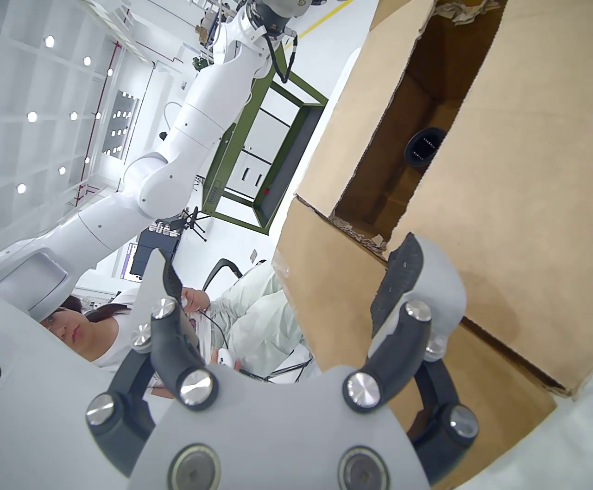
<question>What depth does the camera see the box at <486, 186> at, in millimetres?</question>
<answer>Looks like 118 mm.</answer>
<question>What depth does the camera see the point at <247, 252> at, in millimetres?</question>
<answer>Looks like 2504 mm.</answer>
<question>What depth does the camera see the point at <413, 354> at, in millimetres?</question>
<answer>Looks like 62 mm.</answer>
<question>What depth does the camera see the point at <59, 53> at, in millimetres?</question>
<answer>Looks like 3662 mm.</answer>
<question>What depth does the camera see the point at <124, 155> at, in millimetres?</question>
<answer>Looks like 5595 mm.</answer>
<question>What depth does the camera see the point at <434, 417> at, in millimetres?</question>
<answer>Looks like 62 mm.</answer>
